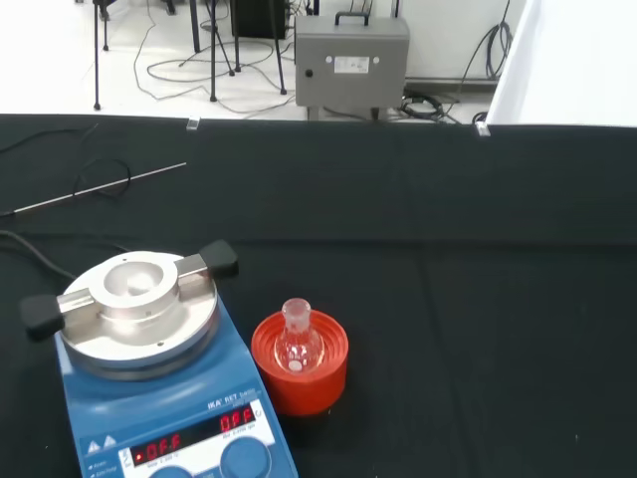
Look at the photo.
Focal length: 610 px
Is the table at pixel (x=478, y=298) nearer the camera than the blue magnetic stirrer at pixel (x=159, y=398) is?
No.
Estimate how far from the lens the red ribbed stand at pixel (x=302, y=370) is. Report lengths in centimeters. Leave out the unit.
57
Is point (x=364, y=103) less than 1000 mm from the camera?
No.
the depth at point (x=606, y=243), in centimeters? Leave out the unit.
81
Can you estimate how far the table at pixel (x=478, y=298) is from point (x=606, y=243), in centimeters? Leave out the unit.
22
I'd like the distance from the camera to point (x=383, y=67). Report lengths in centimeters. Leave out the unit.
233
